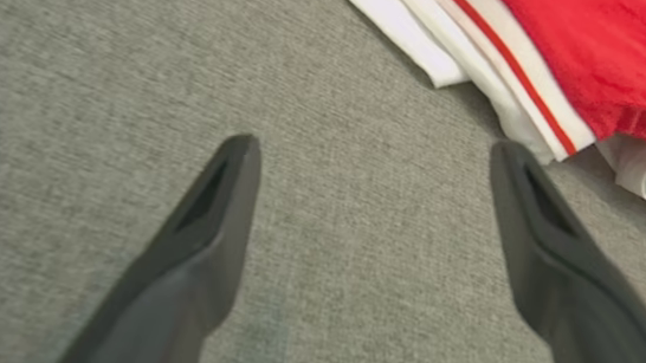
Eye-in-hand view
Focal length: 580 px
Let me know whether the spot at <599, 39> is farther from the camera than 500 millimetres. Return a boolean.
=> False
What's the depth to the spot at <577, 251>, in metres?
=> ~0.08 metres.
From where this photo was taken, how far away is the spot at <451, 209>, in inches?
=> ~7 inches.
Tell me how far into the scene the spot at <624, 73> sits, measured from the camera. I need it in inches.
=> ~8 inches.
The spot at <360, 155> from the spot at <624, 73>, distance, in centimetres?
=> ~11 centimetres.
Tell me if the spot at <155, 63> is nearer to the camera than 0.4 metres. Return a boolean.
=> True
